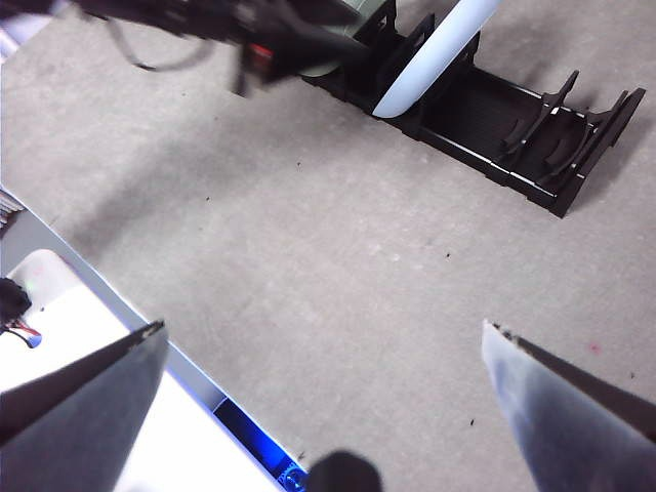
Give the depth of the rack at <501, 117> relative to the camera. 21.4 inches.
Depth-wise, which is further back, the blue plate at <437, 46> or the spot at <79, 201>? The spot at <79, 201>.
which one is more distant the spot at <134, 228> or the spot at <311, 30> The spot at <134, 228>.
